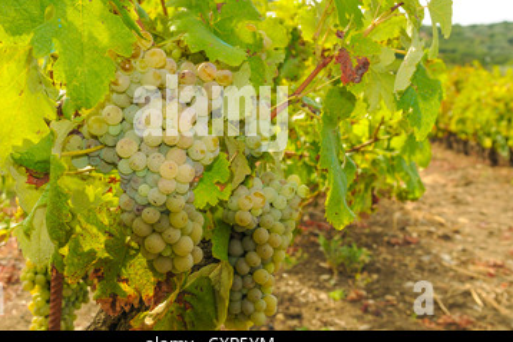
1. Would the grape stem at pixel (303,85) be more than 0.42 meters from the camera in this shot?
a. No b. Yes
b
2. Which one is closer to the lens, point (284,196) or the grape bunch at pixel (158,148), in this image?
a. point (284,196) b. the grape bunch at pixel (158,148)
b
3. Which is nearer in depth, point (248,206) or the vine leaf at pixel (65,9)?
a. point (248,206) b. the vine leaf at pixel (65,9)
b
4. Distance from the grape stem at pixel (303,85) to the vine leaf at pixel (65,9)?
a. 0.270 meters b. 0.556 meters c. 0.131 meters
a
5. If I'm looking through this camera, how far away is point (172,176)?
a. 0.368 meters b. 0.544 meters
b
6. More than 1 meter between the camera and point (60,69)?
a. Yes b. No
b
